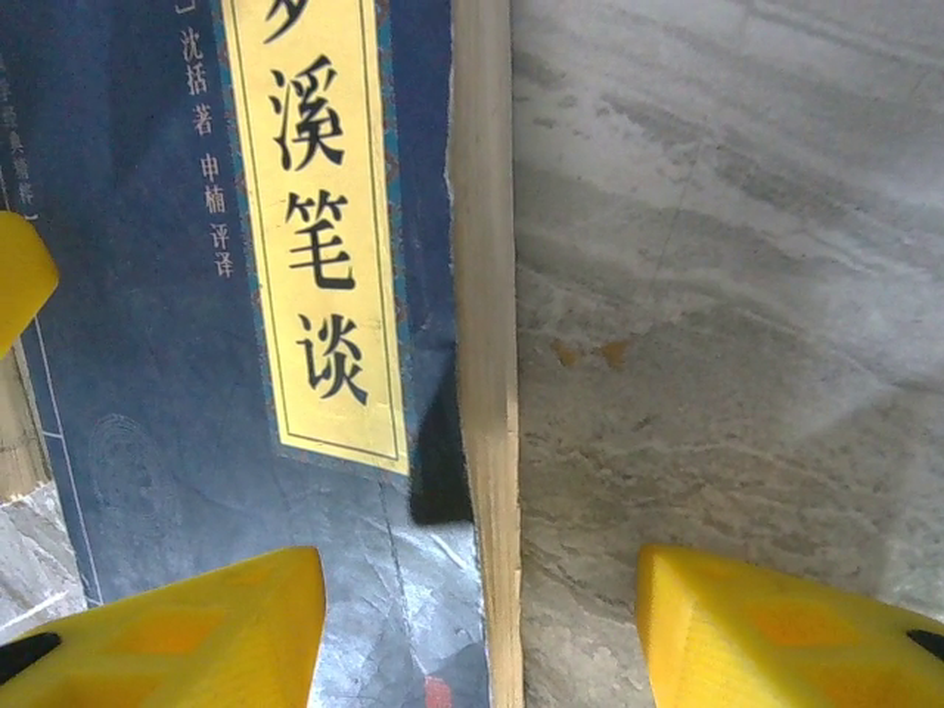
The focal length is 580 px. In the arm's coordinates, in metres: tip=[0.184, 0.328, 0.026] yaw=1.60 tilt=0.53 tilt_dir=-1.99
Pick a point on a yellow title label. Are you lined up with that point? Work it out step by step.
Yellow title label: pixel (303, 55)
Where the gripper would land: (480, 572)
Offset right in the image: about -0.024 m
Offset up in the image: about 0.080 m
Image right, in the arm's axes = (cos(yaw), sin(yaw)) = (cos(1.60), sin(1.60)) = (-0.029, 1.000)
Image up, in the arm's axes = (-sin(yaw), cos(yaw)) = (-1.000, -0.029)
Move = offset right * image right + offset up * image up = -0.024 * (-0.029, 1.000) + 0.080 * (-1.000, -0.029) = (-0.079, -0.026) m
Goal = tip + move = (0.184, 0.328) + (-0.079, -0.026) = (0.105, 0.302) m
Length of the move = sqrt((-0.079)^2 + (-0.026)^2) = 0.083 m
Lined up (within 0.02 m)? 0.083 >= 0.02, so no
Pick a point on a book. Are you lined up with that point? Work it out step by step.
Book: pixel (233, 173)
Where the gripper would land: (480, 572)
Offset right in the image: about -0.042 m
Offset up in the image: about 0.064 m
Image right, in the arm's axes = (cos(yaw), sin(yaw)) = (cos(1.60), sin(1.60)) = (-0.029, 1.000)
Image up, in the arm's axes = (-sin(yaw), cos(yaw)) = (-1.000, -0.029)
Move = offset right * image right + offset up * image up = -0.042 * (-0.029, 1.000) + 0.064 * (-1.000, -0.029) = (-0.063, -0.044) m
Goal = tip + move = (0.184, 0.328) + (-0.063, -0.044) = (0.121, 0.284) m
Length of the move = sqrt((-0.063)^2 + (-0.044)^2) = 0.077 m
Lined up (within 0.02 m)? 0.077 >= 0.02, so no
